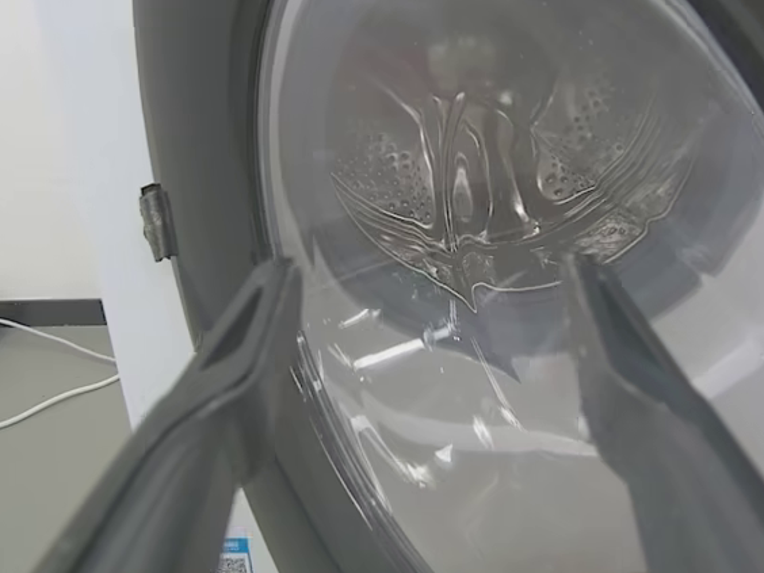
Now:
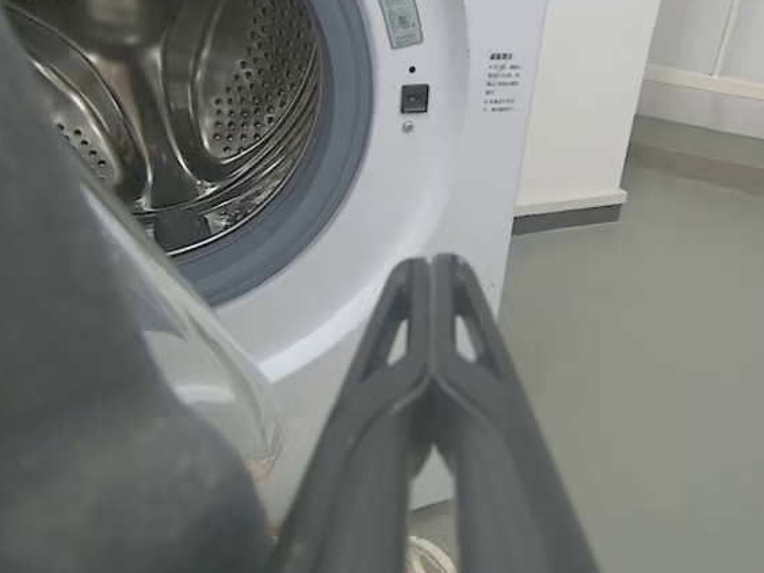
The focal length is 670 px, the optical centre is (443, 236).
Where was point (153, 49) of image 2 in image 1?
[504, 92]
